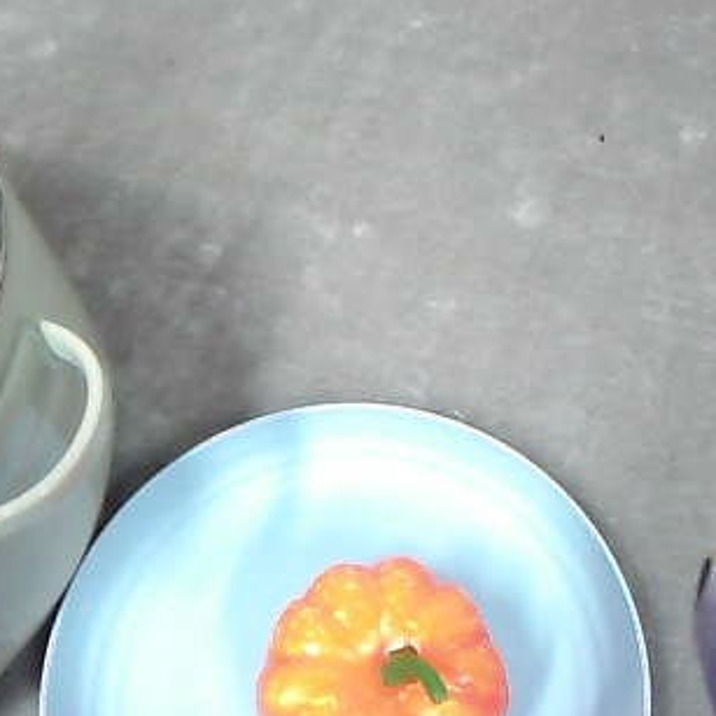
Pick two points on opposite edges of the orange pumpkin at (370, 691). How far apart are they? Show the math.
Actual span ≈ 7.4 cm
Edges: (259, 703), (505, 677)
Span in pixels = sqrt((505 - 259)^2 + (703 - 677)^2) = 247 px
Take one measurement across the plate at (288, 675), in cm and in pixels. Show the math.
Actual span ≈ 19.9 cm
Edges: (45, 675), (647, 675)
Span in pixels = 647 - 45 = 602 px
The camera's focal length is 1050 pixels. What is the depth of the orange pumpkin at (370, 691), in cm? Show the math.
Depth = focal length * actual span / span in pixels = 1050 * 7.4 / 247 = 31.5 cm
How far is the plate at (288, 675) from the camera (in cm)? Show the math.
Depth = focal length * actual span / span in pixels = 1050 * 19.9 / 602 = 34.7 cm
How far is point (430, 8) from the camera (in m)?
0.55
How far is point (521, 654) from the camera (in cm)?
36.6
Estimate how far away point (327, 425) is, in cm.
39.9
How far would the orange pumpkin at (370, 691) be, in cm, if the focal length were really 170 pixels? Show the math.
Depth = focal length * actual span / span in pixels = 170 * 7.4 / 247 = 5.1 cm
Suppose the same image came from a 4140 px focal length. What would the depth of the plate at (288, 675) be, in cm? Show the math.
Depth = focal length * actual span / span in pixels = 4140 * 19.9 / 602 = 136.9 cm
